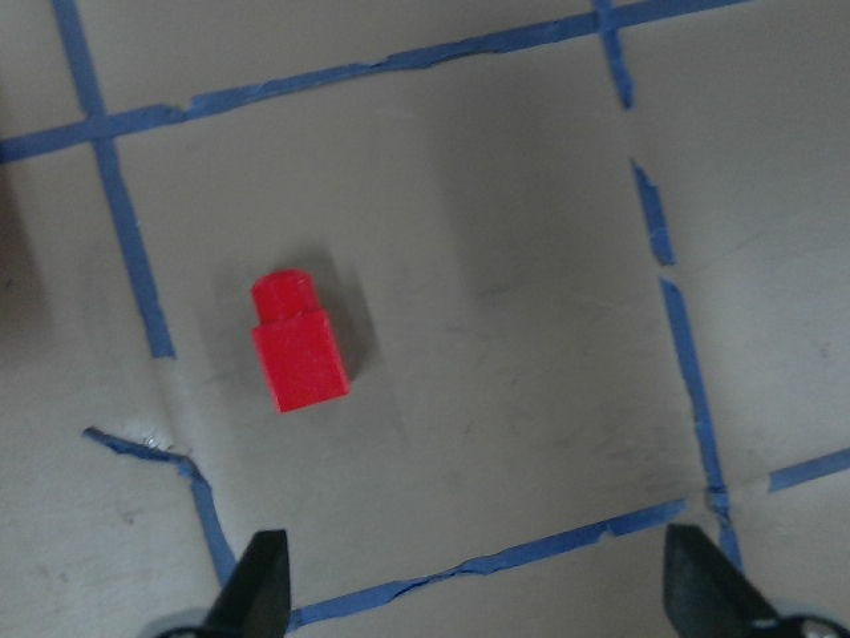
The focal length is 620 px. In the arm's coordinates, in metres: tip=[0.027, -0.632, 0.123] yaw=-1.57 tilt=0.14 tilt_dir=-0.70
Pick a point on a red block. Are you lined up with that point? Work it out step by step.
Red block: pixel (294, 335)
Spot straight below the gripper: (429, 440)
Offset right in the picture ≈ -0.057 m
Offset up in the picture ≈ 0.052 m
Picture right, in the arm's axes = (cos(yaw), sin(yaw)) = (cos(-1.57), sin(-1.57)) = (0.001, -1.000)
Picture up, in the arm's axes = (-sin(yaw), cos(yaw)) = (1.000, 0.001)
Move = offset right × picture right + offset up × picture up = -0.057 × (0.001, -1.000) + 0.052 × (1.000, 0.001) = (0.052, 0.057) m
Goal = tip + move = (0.027, -0.632) + (0.052, 0.057) = (0.079, -0.575) m
Length of the move = √(0.052² + 0.057²) = 0.077 m
Lined up (within 0.02 m)? 0.077 ≥ 0.02, so no
